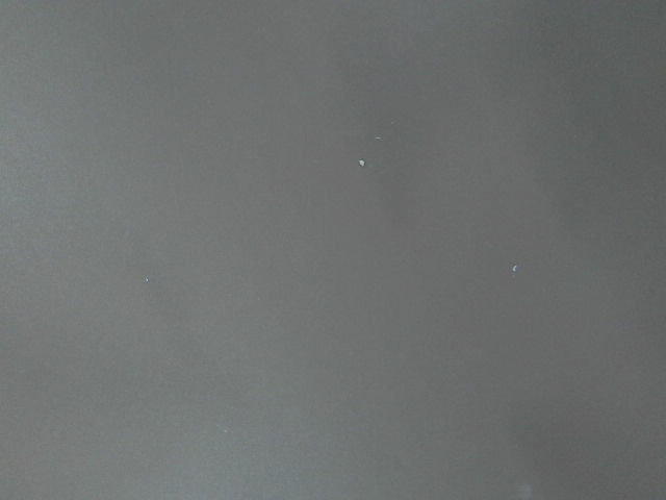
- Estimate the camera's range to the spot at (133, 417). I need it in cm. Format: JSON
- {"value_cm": 28.2}
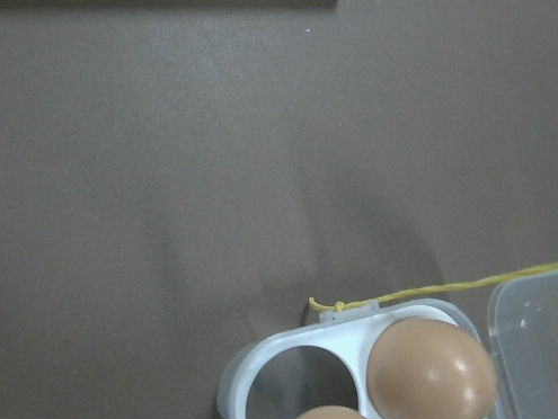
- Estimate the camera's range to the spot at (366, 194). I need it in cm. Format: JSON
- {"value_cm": 24.4}
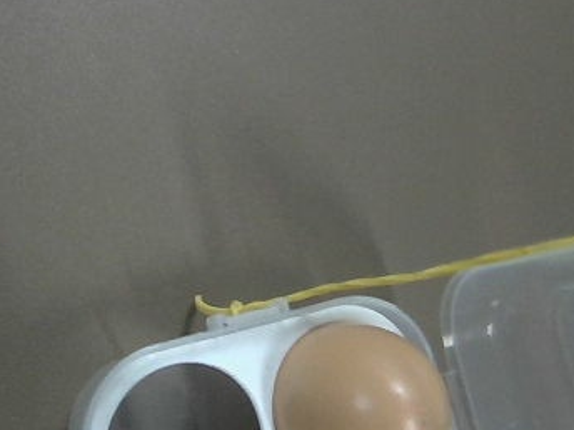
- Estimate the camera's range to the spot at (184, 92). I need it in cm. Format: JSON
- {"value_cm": 24.9}
